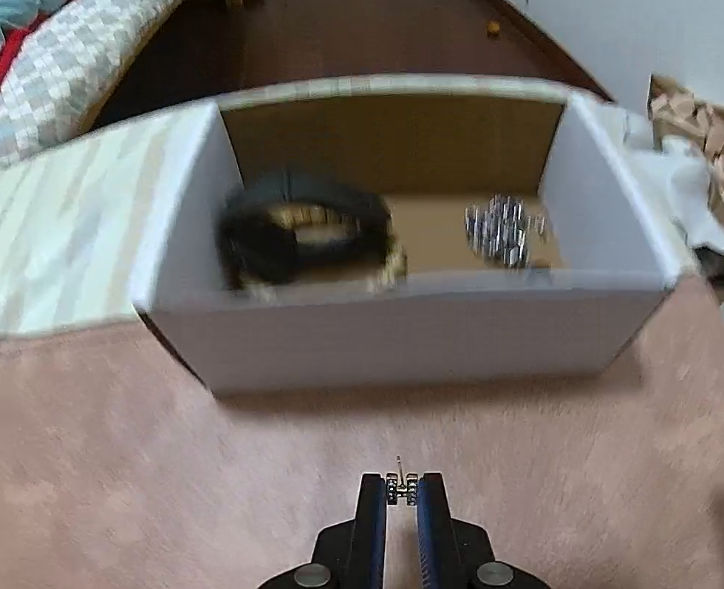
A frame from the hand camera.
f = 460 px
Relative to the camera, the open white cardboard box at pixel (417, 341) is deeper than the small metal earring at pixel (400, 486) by 30 millimeters.
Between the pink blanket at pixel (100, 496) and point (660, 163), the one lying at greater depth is point (660, 163).
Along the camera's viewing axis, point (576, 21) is 1087 millimeters out.
